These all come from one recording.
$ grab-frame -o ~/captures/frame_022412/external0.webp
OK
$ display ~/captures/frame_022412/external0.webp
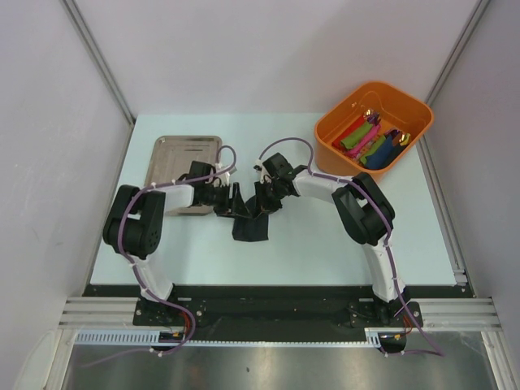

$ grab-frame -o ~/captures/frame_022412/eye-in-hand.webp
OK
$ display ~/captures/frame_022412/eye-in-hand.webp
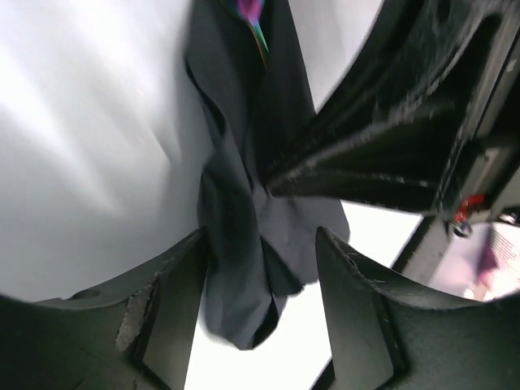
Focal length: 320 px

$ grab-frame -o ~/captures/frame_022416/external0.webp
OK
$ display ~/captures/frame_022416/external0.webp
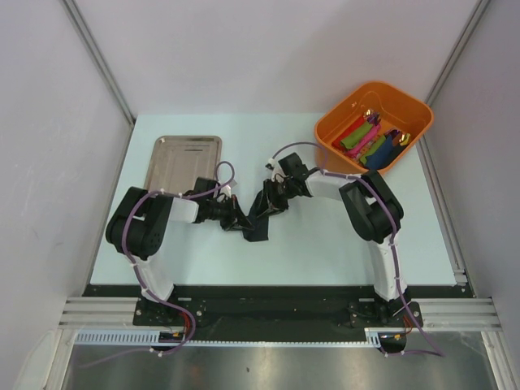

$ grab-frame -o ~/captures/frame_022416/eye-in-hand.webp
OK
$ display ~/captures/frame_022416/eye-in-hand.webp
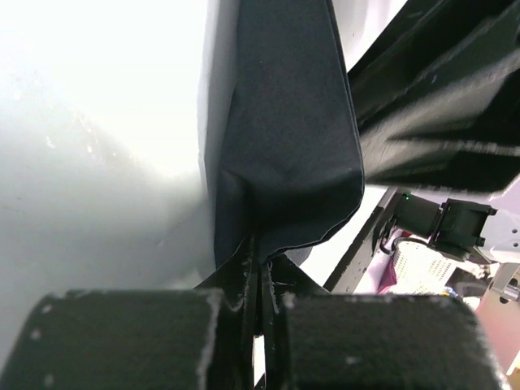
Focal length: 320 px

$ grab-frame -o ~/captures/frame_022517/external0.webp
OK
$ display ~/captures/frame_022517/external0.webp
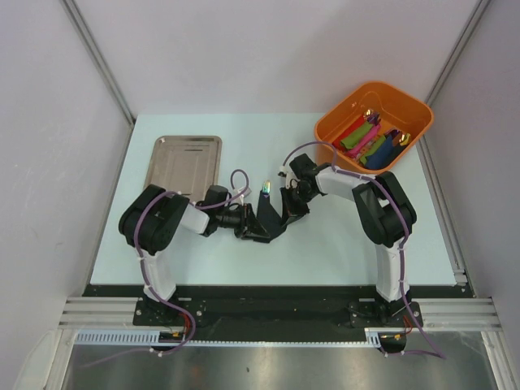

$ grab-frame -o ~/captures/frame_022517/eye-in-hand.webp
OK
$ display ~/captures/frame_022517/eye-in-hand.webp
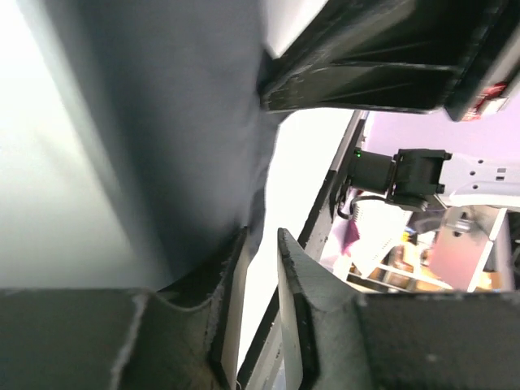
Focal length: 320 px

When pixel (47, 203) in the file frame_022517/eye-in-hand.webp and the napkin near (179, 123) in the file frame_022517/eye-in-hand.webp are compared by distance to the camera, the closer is pixel (47, 203) in the file frame_022517/eye-in-hand.webp.
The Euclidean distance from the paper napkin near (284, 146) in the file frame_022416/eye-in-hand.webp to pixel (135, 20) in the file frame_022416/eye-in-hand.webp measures 2.3 inches.
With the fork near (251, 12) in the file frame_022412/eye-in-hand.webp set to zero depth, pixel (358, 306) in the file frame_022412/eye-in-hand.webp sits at -2.1 inches.
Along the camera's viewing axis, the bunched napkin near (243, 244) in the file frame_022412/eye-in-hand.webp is 6.2 inches out.
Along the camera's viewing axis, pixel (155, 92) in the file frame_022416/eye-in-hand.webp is 3.3 inches out.
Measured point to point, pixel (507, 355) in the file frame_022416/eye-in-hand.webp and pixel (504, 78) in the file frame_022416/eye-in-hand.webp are 48.1 inches apart.
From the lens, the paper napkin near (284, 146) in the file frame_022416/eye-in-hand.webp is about 4.4 inches away.
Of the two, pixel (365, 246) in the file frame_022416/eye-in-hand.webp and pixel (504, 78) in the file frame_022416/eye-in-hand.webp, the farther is pixel (365, 246) in the file frame_022416/eye-in-hand.webp.
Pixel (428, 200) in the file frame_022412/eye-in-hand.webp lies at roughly 5.5 inches from the camera.
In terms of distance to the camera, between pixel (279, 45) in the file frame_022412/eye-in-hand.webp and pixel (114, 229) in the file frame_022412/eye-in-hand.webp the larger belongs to pixel (279, 45) in the file frame_022412/eye-in-hand.webp.
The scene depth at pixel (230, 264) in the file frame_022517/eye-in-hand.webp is 4.0 inches.
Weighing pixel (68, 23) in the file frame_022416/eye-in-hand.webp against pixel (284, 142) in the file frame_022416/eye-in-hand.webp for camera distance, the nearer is pixel (68, 23) in the file frame_022416/eye-in-hand.webp.
